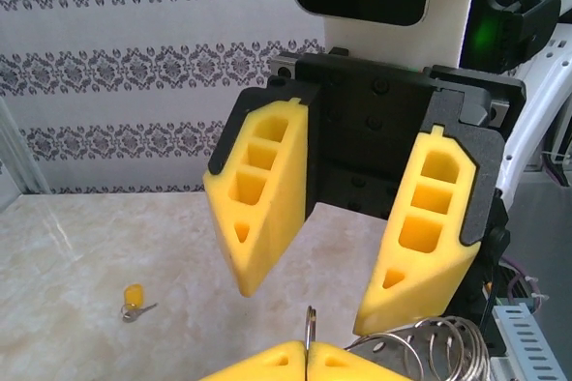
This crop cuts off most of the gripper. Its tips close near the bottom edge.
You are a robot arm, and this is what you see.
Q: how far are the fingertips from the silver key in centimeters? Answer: Distance is 44.5 centimeters.
